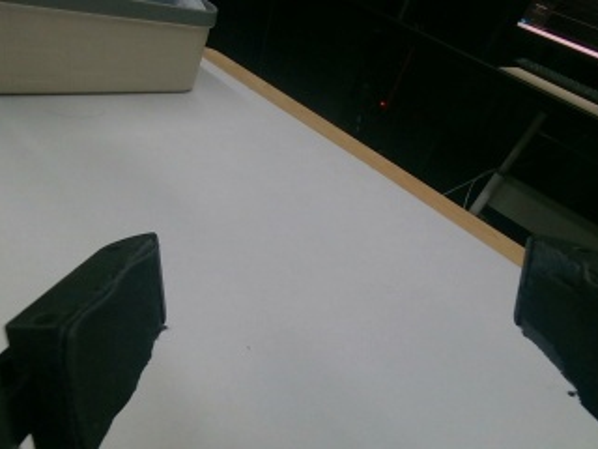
Input: From this vantage point, how far off is the surface at column 94, row 362?
1. 6.5 cm 2. 4.0 cm
Output: 1
Input: From this vantage point, how far off is the surface at column 83, row 38?
1. 21.7 cm 2. 33.7 cm 3. 14.0 cm 4. 52.3 cm
Output: 2
Input: From this vantage point, how far off is the surface at column 522, row 70?
1. 184.6 cm 2. 271.1 cm 3. 125.8 cm
Output: 3
Input: From this vantage point, how far off is the surface at column 251, row 45?
1. 147.2 cm 2. 312.3 cm
Output: 1
